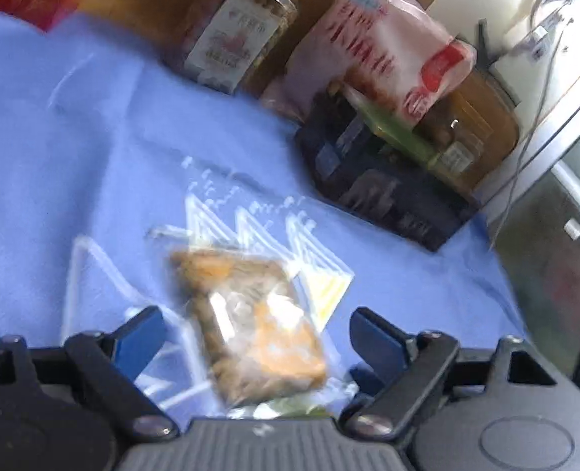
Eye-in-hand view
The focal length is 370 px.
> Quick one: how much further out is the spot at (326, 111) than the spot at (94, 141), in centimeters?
19.7 cm
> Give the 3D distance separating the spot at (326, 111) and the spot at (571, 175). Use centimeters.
58.0 cm
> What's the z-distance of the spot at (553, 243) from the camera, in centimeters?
61.2 cm
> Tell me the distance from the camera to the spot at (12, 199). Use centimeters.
13.8 cm
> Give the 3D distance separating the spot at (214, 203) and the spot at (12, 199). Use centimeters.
12.6 cm
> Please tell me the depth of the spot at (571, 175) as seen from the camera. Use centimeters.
59.9 cm
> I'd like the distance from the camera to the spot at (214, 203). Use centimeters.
23.6 cm
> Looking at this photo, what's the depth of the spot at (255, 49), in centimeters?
35.8 cm
